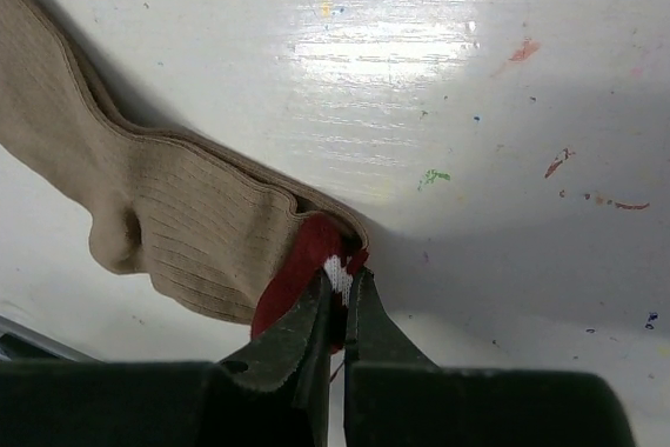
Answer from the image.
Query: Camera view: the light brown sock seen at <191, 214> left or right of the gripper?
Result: left
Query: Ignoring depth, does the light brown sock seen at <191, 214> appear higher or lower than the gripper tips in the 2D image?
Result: higher
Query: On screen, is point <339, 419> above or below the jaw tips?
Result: below
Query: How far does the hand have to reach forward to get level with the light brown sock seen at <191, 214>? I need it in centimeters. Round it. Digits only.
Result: 3
